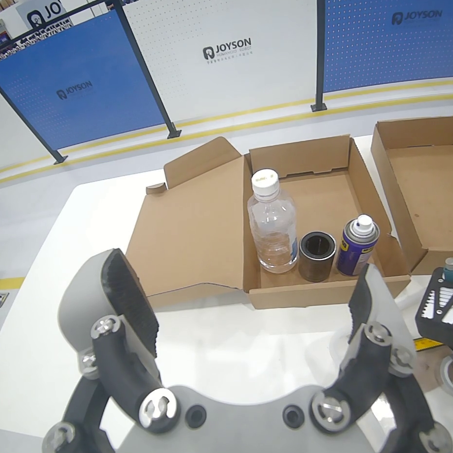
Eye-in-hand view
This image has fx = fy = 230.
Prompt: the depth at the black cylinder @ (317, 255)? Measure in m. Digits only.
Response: 0.318

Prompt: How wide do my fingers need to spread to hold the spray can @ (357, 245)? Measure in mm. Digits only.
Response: 43

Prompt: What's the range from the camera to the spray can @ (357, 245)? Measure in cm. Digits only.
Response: 29.5

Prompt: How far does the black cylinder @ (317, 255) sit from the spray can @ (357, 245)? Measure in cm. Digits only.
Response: 5.2

